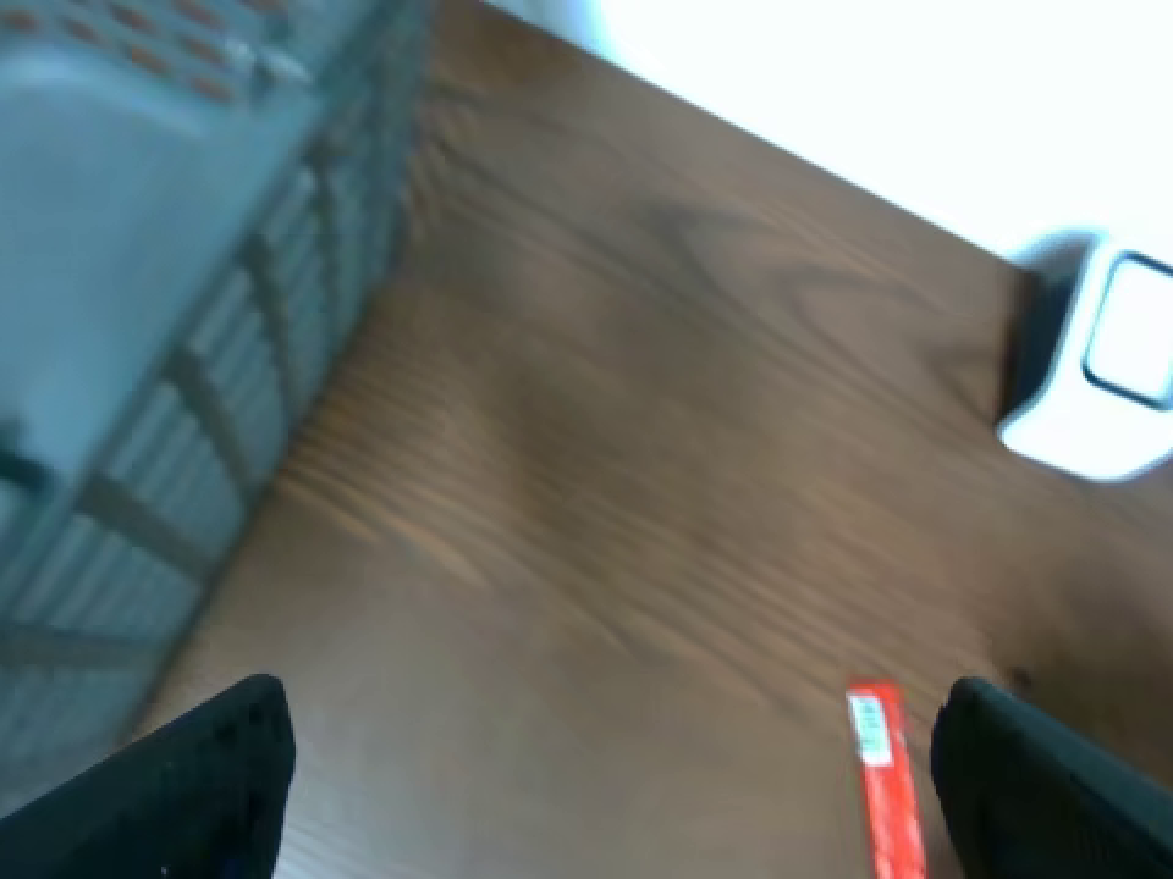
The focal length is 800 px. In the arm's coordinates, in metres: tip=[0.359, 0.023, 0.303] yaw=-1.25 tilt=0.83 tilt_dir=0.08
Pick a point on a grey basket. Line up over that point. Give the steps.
Grey basket: at (116, 167)
Spot straight below the gripper: (435, 721)
Gap right in the image ≈ -0.189 m
Gap up in the image ≈ 0.275 m
Image right, in the arm's axes = (cos(yaw), sin(yaw)) = (cos(-1.25), sin(-1.25)) = (0.315, -0.949)
Image up, in the arm's axes = (-sin(yaw), cos(yaw)) = (0.949, 0.315)
Move = gap right · image right + gap up · image up = -0.189 · (0.315, -0.949) + 0.275 · (0.949, 0.315) = (0.201, 0.266) m
Target = tip + move = (0.359, 0.023) + (0.201, 0.266) = (0.560, 0.289) m
Distance to move = √(0.201² + 0.266²) = 0.333 m
Lined up before moving (within 0.02 m)? 0.333 ≥ 0.02, so no
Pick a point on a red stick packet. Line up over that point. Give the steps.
Red stick packet: at (876, 694)
Spot straight below the gripper: (435, 721)
Gap right in the image ≈ 0.236 m
Gap up in the image ≈ 0.016 m
Image right, in the arm's axes = (cos(yaw), sin(yaw)) = (cos(-1.25), sin(-1.25)) = (0.315, -0.949)
Image up, in the arm's axes = (-sin(yaw), cos(yaw)) = (0.949, 0.315)
Move = gap right · image right + gap up · image up = 0.236 · (0.315, -0.949) + 0.016 · (0.949, 0.315) = (0.090, -0.219) m
Target = tip + move = (0.359, 0.023) + (0.090, -0.219) = (0.449, -0.196) m
Distance to move = √(0.090² + (-0.219)²) = 0.237 m
Lined up before moving (within 0.02 m)? 0.237 ≥ 0.02, so no
